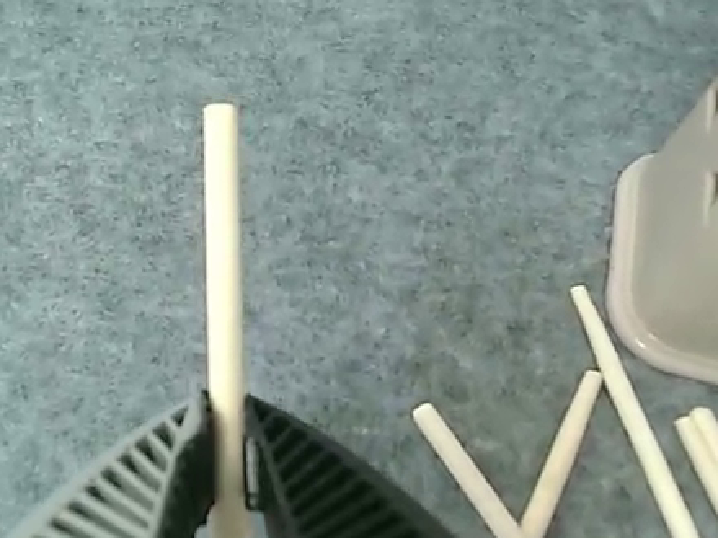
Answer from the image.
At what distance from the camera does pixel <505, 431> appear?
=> 0.19 meters
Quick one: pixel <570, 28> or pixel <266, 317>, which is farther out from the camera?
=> pixel <570, 28>
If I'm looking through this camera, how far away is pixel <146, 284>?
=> 0.20 meters
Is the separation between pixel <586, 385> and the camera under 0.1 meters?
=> no
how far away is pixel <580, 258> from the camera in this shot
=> 0.22 meters
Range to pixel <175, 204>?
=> 0.21 meters
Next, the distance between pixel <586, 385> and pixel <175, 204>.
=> 0.12 meters
